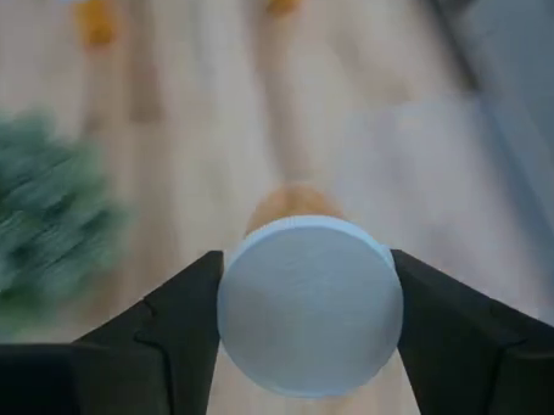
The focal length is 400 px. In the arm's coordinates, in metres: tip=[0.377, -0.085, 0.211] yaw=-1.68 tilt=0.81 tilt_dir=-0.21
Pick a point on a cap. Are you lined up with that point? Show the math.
Cap: pixel (311, 306)
Spot straight below the gripper: (304, 265)
Error right in the image ≈ -0.001 m
Error up in the image ≈ -0.012 m
Image right, in the arm's axes = (cos(yaw), sin(yaw)) = (cos(-1.68), sin(-1.68)) = (-0.109, -0.994)
Image up, in the arm's axes = (-sin(yaw), cos(yaw)) = (0.994, -0.109)
Move = error right × image right + error up × image up = -0.001 × (-0.109, -0.994) + (-0.012) × (0.994, -0.109) = (-0.012, 0.002) m
Goal = tip + move = (0.377, -0.085) + (-0.012, 0.002) = (0.365, -0.083) m
Distance to move = √((-0.012)² + 0.002²) = 0.012 m
Lined up (within 0.02 m)? 0.012 < 0.02, so yes
